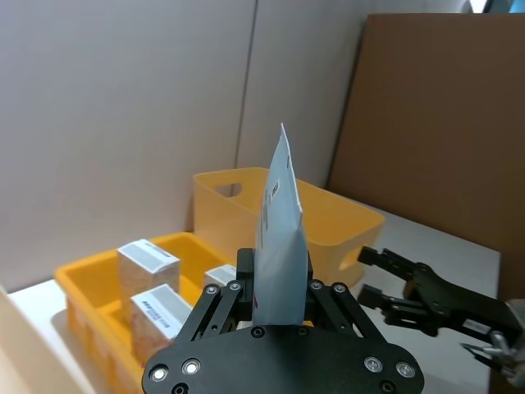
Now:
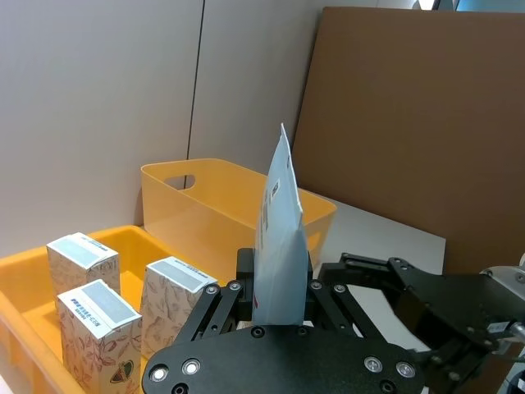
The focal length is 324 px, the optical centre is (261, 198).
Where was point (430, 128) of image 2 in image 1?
[483, 136]
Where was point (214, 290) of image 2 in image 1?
on the gripper
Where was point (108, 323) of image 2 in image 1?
[176, 325]
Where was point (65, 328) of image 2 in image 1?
[136, 327]
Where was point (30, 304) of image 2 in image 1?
[100, 302]
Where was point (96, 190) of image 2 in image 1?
[153, 198]
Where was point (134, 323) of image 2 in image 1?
hidden
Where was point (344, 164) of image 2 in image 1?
[389, 173]
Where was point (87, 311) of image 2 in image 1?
[157, 313]
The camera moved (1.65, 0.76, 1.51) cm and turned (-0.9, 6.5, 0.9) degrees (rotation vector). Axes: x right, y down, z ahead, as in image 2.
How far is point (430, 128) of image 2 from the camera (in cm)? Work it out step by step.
In image 1: (483, 136)
Lens distortion: small
Corrected for the turn = (483, 136) rotated by (0.9, -6.5, -0.9) degrees = (432, 132)
Shift in y = 132 - 128 = 4 px, too small to triangulate
Depth by eye ≈ 79.0 cm
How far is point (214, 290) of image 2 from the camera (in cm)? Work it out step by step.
In image 1: it moves with the camera, so can't triangulate
Depth by eye ≈ 15.9 cm
